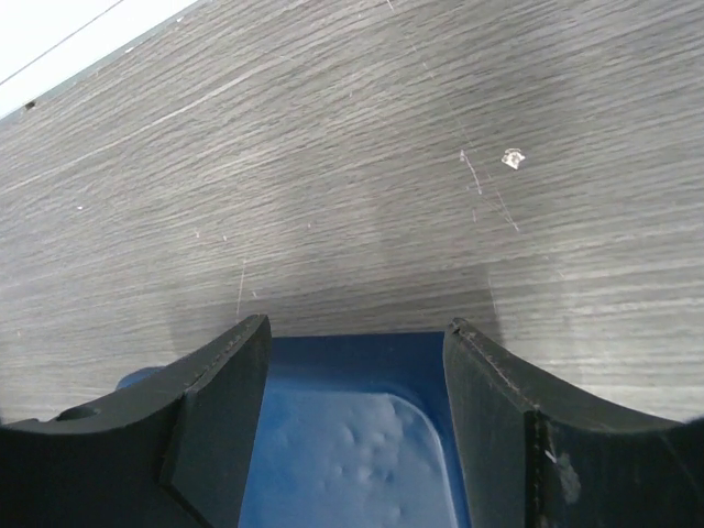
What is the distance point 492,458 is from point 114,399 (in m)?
0.073

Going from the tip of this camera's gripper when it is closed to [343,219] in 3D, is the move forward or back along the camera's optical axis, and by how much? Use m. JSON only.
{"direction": "forward", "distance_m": 0.075}

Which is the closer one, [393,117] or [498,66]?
[498,66]

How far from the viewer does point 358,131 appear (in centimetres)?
20.9

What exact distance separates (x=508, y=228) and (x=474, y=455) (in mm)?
103

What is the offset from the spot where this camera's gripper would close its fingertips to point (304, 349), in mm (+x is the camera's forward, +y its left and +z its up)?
(80, 23, -21)

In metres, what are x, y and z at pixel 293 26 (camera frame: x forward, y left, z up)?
(0.213, 0.026, 0.105)

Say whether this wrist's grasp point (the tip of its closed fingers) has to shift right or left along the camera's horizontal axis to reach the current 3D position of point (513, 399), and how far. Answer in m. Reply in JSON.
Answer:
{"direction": "right", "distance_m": 0.028}

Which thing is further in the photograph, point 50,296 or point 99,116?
point 50,296

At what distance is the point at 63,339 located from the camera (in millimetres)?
382

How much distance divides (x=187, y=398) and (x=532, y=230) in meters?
0.144

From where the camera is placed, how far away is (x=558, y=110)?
6.61 inches

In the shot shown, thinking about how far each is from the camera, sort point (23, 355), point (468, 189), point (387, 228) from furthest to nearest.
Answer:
1. point (23, 355)
2. point (387, 228)
3. point (468, 189)

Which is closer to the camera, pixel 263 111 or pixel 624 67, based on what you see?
pixel 624 67

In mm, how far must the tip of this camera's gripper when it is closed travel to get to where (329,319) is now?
95

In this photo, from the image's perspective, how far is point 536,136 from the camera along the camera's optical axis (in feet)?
0.570

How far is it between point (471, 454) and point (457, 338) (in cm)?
3.0

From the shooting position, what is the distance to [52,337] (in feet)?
1.280

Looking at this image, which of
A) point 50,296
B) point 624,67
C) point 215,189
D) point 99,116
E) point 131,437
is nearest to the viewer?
point 131,437

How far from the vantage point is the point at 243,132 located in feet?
0.790

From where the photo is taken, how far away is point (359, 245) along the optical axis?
0.732 ft

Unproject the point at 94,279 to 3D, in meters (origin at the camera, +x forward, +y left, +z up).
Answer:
(0.338, 0.182, -0.011)

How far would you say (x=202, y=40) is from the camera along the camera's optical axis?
23.9cm

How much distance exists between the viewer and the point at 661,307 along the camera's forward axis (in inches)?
6.55

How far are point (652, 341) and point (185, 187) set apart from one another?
239 mm

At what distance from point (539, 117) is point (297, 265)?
132 mm

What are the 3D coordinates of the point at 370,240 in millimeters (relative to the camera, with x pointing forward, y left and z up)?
(219, -9, 11)
